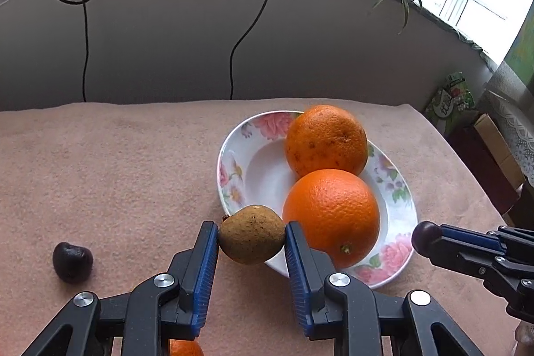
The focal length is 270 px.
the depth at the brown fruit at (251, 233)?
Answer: 11.0 cm
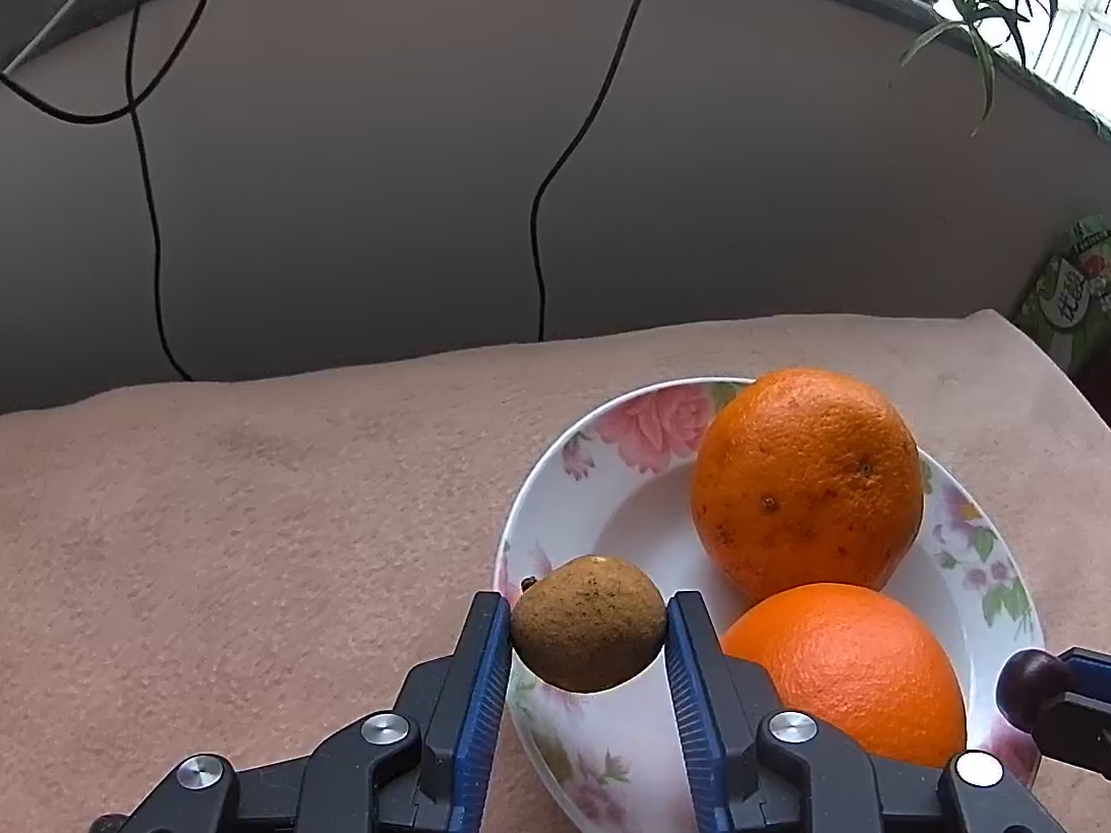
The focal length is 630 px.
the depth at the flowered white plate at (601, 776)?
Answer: 12.9 cm
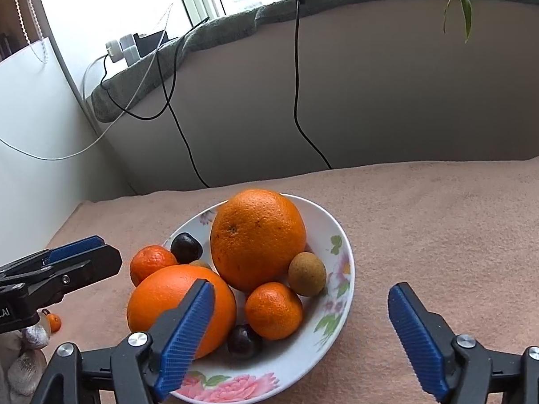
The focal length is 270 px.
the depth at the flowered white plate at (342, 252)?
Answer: 17.8 cm
